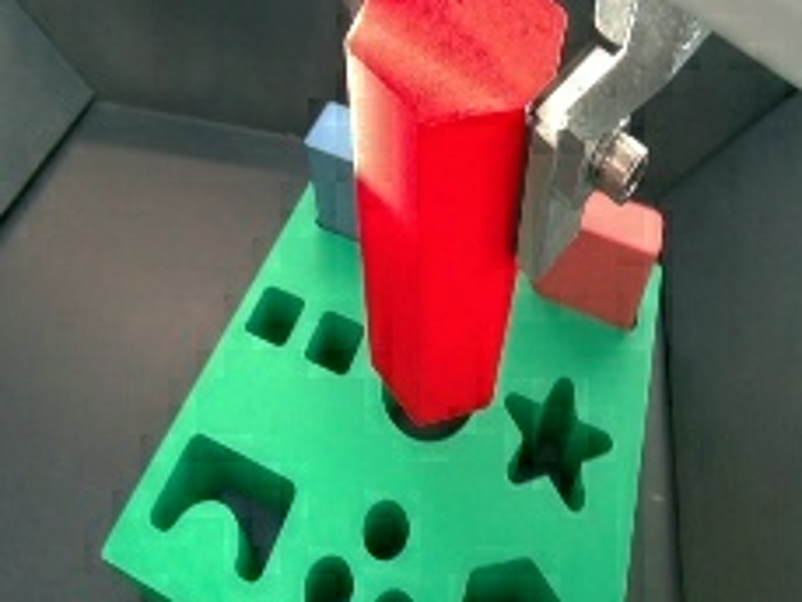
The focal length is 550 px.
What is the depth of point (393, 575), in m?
0.248
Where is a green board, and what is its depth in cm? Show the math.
Pixel: (299, 460)
Opposite edges: (177, 420), (632, 521)
Apparent span = sqrt((632 - 177)^2 + (521 - 420)^2) = 466 px
Physical span: about 23.3 cm
Distance = focal length * physical span / apparent span = 550 * 23.3 / 466 = 27.5 cm
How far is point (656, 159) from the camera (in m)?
0.416
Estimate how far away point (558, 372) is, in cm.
30.1
